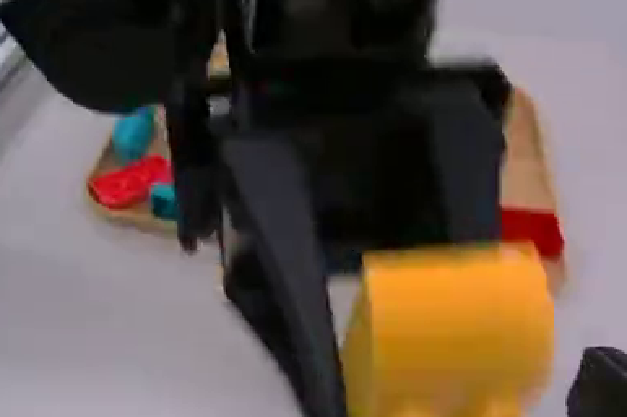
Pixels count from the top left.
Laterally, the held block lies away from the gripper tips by 3.0 centimeters right.
